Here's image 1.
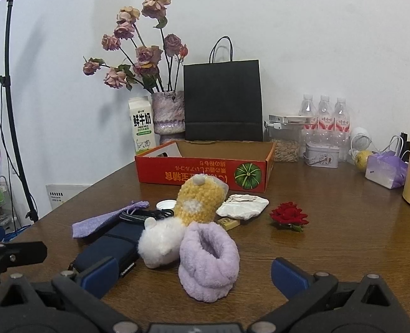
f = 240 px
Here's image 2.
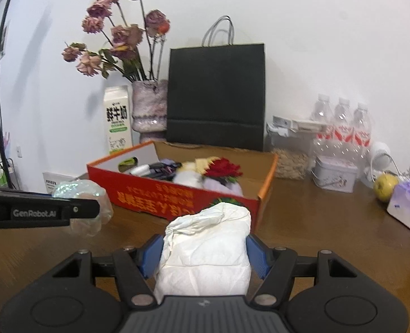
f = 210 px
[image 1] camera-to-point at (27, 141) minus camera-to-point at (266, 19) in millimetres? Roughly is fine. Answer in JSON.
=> {"result_mm": 443}
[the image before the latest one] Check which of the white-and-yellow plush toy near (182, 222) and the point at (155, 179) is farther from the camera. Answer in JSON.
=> {"result": "point at (155, 179)"}
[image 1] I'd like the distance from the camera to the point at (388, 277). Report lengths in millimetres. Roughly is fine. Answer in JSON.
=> {"result_mm": 208}
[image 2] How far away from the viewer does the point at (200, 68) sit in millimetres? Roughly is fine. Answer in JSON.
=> {"result_mm": 479}
